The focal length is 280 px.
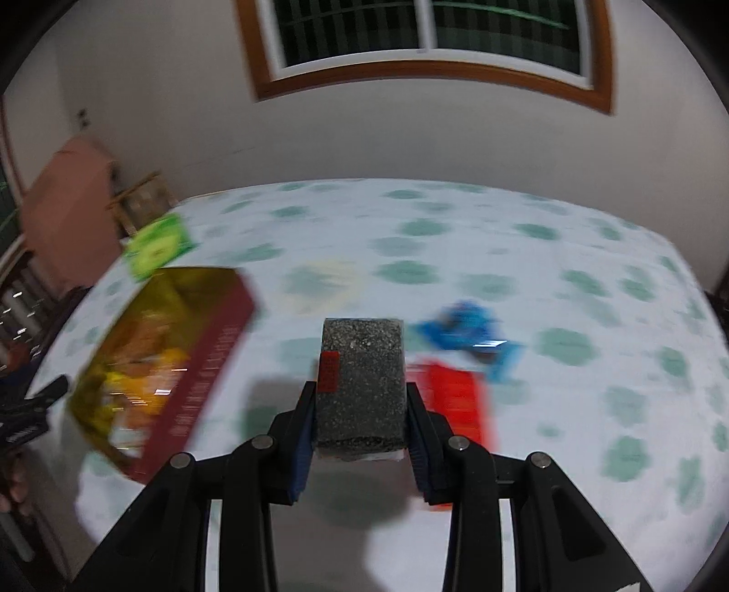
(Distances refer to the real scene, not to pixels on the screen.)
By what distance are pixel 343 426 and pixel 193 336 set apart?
0.27 meters

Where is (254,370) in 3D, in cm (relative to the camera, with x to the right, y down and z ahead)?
(-9.7, 5.1, 24.5)

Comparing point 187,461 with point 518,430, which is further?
point 518,430

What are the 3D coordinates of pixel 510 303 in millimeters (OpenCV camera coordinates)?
(157, -12, 259)

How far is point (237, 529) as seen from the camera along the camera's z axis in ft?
0.14

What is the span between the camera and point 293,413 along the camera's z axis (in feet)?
0.30

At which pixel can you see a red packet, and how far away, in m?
[456,396], 0.178 m

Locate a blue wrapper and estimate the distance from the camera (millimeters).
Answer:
(469, 330), 215 millimeters

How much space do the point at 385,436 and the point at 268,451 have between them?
41 millimetres

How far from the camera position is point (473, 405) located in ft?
0.59

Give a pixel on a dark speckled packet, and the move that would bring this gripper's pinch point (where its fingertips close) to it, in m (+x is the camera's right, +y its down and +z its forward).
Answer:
(362, 383), offset (0.000, -0.011, -0.025)

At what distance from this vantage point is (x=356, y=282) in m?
0.31

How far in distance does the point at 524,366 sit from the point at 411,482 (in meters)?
0.14

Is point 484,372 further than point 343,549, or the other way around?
point 484,372

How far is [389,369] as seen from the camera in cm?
10.7

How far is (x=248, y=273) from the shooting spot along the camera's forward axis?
34.6 cm

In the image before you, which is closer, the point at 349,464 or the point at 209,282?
the point at 349,464

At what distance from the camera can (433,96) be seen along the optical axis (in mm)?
790

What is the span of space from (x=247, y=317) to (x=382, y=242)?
0.19 meters

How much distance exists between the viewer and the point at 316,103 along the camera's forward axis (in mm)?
915
